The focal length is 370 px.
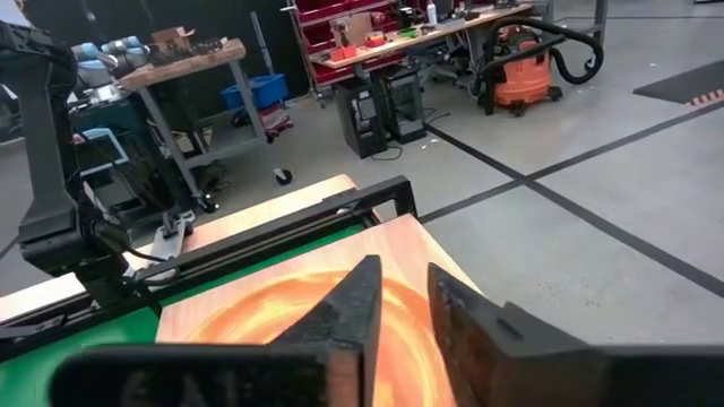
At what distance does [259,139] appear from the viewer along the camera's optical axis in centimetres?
272.4

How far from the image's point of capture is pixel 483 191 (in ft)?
6.56

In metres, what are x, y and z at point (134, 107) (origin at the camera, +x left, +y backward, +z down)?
(1.363, -2.149, -0.579)

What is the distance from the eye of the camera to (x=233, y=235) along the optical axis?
557mm

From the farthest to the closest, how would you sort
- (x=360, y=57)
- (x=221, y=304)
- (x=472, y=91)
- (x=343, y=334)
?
(x=472, y=91), (x=360, y=57), (x=221, y=304), (x=343, y=334)

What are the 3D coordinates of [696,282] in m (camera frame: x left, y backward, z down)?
(-1.155, -1.264, 0.266)

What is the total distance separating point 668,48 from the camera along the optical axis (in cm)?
319.3

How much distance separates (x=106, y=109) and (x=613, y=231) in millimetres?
2678

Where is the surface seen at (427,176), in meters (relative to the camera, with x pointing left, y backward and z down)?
(-0.389, -2.284, -0.179)

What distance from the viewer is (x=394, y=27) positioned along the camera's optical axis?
2.98 m

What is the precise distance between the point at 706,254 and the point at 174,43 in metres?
3.27

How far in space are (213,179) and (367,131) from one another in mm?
1253

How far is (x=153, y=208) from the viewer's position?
2547 mm

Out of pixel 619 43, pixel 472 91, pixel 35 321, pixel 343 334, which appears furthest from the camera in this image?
pixel 619 43

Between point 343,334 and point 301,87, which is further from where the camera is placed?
point 301,87

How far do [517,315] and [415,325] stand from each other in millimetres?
123

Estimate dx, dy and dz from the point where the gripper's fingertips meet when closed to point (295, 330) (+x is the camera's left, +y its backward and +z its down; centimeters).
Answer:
(2.3, 4.5, 0.3)

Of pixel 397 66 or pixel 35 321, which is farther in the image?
pixel 397 66

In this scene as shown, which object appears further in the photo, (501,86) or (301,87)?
(301,87)

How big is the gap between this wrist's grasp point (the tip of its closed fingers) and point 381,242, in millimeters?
150

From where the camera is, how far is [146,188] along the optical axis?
251.5 cm

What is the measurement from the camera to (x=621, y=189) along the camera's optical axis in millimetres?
1756

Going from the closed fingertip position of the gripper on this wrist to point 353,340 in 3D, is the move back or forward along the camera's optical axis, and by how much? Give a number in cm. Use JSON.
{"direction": "back", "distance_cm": 4.9}

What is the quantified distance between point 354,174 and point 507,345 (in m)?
2.49

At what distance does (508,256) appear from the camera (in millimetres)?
1581

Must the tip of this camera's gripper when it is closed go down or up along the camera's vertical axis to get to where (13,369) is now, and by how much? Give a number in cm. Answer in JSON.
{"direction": "down", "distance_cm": 18.2}
